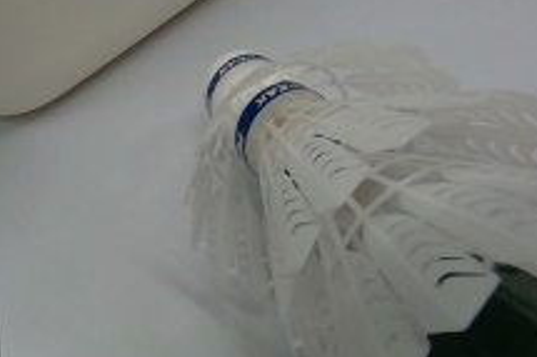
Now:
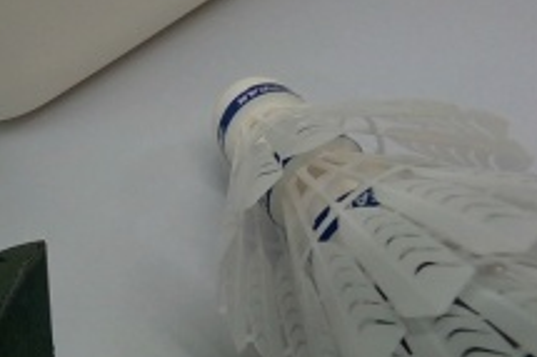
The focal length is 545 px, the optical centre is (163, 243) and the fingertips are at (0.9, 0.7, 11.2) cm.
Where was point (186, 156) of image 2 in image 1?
[184, 129]
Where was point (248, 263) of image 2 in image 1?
[233, 212]
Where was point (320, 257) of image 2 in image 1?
[274, 188]
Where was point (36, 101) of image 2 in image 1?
[54, 92]
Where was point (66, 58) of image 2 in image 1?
[76, 52]
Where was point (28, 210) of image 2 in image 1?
[46, 190]
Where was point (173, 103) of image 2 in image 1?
[174, 85]
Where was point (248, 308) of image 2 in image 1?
[232, 247]
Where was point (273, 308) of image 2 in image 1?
[258, 248]
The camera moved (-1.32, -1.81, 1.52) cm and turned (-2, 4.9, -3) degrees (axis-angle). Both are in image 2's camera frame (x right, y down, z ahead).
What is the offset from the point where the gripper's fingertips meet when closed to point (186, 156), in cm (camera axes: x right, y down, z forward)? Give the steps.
Same point in image 1: (184, 129)
Lens distortion: small
Corrected for the turn = (184, 129) rotated by (2, -4.9, 3) degrees = (144, 109)
Disparity in y = 109 - 156 = -47 px
Pixels from centre = 109 - 243 = -134 px
Depth = (focal length · move down - pixels from centre · move ahead) / disparity = (545 · (-1.81) - (-134) · 1.52) / (-47) = (-986.45 - (-203.68)) / (-47) = -782.77 / (-47) = 16.7 cm
Right of the camera = (x - centre x) · depth / focal length = (186 - 163) · 16.7 / 545 = 0.7 cm
Down from the camera = (y - centre y) · depth / focal length = (156 - 243) · 16.7 / 545 = -2.7 cm
From the fingertips = (right, down, depth) - fingertips = (0.7, -2.7, 16.7) - (0.9, 0.7, 11.2) = (-0.2, -3.4, 5.5) cm
Between the fingers? no
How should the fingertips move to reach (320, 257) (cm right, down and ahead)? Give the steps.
Same point in image 1: (274, 188)
Lens distortion: small
Corrected for the turn = (274, 188) rotated by (2, -4.9, 3) degrees = (230, 174)
Disparity in x = 230 - 320 = -90 px
Pixels from centre = 230 - 163 = 67 px
Depth = (focal length · move right - pixels from centre · move ahead) / disparity = (545 · (-1.32) - 67 · 1.52) / (-90) = (-719.4 - 101.84) / (-90) = -821.24 / (-90) = 9.1 cm
Right of the camera = (x - centre x) · depth / focal length = (320 - 163) · 9.1 / 545 = 2.6 cm
Down from the camera = (y - centre y) · depth / focal length = (257 - 243) · 9.1 / 545 = 0.2 cm
From the fingertips = (right, down, depth) - fingertips = (2.6, 0.2, 9.1) - (0.9, 0.7, 11.2) = (1.7, -0.5, -2.1) cm
Between the fingers? maybe
